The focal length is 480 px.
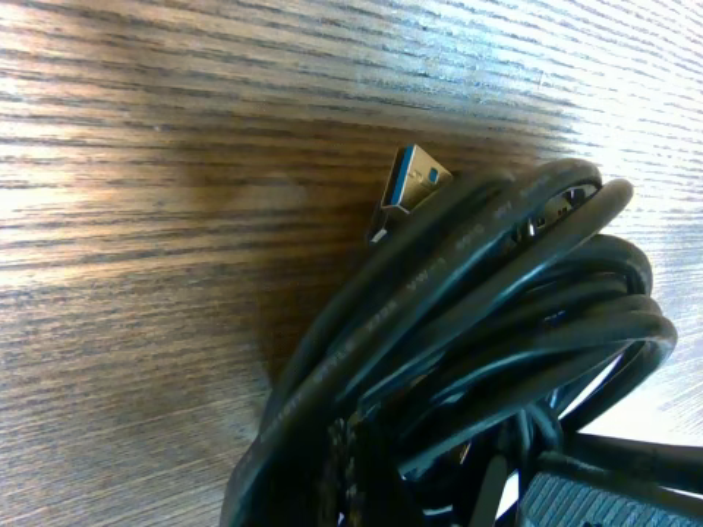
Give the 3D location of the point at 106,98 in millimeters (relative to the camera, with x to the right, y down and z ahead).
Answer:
(-34, -23, 65)

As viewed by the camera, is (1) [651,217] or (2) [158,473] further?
(1) [651,217]

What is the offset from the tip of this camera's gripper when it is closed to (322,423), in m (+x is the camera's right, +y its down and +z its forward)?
(-0.003, -0.007, -0.014)

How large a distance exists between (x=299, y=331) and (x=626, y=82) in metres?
0.111

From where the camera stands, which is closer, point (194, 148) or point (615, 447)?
point (194, 148)

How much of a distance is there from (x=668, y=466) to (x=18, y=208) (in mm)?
155

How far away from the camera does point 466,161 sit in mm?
108

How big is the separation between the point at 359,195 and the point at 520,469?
85 millimetres

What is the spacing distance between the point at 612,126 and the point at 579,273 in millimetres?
63

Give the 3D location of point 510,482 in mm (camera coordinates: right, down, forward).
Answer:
(42, 58, 124)

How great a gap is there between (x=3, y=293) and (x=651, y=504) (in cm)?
13.3

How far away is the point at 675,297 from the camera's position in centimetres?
22.2

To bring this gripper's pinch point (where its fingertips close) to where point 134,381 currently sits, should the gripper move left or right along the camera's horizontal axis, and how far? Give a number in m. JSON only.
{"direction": "left", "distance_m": 0.037}

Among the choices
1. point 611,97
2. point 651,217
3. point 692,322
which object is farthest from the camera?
point 692,322

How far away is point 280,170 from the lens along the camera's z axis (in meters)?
0.084

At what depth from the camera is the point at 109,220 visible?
0.072m

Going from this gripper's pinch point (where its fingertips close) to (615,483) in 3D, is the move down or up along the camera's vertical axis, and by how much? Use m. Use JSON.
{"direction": "down", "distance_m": 0.018}

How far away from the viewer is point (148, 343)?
84mm

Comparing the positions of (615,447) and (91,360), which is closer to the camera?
(91,360)

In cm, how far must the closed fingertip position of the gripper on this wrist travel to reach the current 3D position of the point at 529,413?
5.3

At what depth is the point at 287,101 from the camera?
79 mm

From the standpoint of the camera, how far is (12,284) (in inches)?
2.67

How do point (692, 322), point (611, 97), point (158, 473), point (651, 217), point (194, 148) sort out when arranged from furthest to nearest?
point (692, 322) → point (651, 217) → point (611, 97) → point (158, 473) → point (194, 148)

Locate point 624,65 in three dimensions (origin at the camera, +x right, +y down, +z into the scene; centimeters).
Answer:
(7.2, -5.3, 12.6)

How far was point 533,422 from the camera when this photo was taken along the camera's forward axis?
0.400 feet

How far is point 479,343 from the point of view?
0.091 metres

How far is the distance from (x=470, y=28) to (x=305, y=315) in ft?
0.219
